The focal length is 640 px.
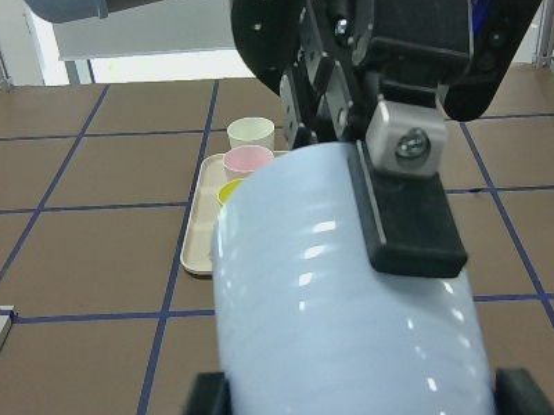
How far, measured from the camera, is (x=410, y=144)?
153 millimetres

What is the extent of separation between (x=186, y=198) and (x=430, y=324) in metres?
0.920

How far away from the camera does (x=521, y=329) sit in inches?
30.09

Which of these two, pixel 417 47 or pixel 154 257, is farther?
pixel 154 257

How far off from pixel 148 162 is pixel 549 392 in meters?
0.738

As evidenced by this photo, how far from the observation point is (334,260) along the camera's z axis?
0.489 feet

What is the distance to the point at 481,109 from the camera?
0.962 ft

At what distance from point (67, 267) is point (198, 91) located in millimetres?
562

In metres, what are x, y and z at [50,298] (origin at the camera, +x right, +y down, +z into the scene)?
(-0.297, 0.118, 0.872)

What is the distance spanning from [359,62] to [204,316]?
2.276 ft

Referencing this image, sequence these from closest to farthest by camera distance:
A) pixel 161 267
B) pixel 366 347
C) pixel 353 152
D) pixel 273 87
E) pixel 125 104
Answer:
pixel 366 347 → pixel 353 152 → pixel 273 87 → pixel 161 267 → pixel 125 104

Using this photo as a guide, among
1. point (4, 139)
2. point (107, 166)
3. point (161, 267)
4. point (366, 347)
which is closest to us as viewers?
point (366, 347)

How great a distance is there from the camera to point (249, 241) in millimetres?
168

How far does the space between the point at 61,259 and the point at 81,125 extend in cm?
41.7

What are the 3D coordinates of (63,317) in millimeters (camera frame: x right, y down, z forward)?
(-270, 139, 842)

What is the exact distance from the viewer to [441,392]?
13.1cm

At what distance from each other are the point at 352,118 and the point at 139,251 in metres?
0.811

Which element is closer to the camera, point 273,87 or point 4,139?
point 273,87

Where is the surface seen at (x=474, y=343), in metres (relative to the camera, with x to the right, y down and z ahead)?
(0.045, 0.031, 0.147)

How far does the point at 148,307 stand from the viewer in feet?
2.765

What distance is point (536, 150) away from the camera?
1.089m

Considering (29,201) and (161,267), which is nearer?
(161,267)

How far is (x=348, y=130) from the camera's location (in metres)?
0.165
